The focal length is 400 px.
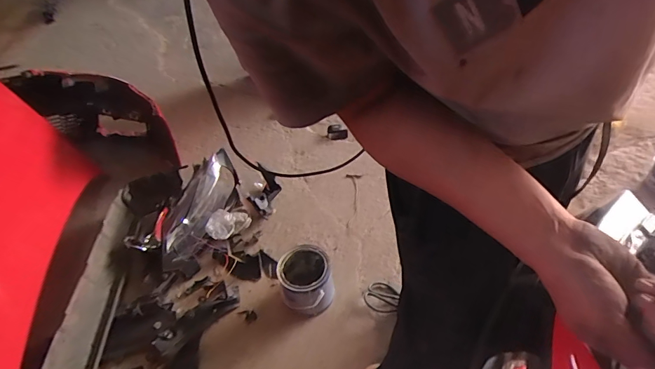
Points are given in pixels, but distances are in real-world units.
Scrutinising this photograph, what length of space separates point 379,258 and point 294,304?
1.128 ft

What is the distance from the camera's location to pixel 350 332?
117.6 centimetres

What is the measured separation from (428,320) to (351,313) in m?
0.616

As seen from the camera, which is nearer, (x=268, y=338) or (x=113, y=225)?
(x=268, y=338)

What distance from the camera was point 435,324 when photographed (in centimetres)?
63.4

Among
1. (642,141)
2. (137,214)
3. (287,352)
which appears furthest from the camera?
(642,141)

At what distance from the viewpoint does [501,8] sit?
24.2 cm

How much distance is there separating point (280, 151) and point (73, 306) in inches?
38.23

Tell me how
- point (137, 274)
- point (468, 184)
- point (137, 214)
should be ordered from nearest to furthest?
1. point (468, 184)
2. point (137, 274)
3. point (137, 214)

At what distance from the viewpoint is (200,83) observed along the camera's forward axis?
2.008m

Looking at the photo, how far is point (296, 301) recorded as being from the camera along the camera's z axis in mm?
1152

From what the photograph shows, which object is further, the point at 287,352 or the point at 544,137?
the point at 287,352

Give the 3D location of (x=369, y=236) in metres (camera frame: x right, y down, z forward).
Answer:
(0.148, 0.183, 1.412)

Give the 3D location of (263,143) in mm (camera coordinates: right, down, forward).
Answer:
(-291, -186, 1807)

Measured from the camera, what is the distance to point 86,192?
1.403 metres

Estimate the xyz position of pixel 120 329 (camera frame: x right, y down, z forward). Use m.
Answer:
(-0.608, 0.425, 1.167)

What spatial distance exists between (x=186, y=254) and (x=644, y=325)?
1275 mm

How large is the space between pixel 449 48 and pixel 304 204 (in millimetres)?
1306

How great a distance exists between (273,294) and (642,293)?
107.5cm

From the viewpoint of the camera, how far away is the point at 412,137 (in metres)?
0.376

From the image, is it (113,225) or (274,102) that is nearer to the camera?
(274,102)

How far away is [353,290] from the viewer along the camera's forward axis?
1.275m

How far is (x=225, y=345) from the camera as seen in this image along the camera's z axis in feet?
3.786
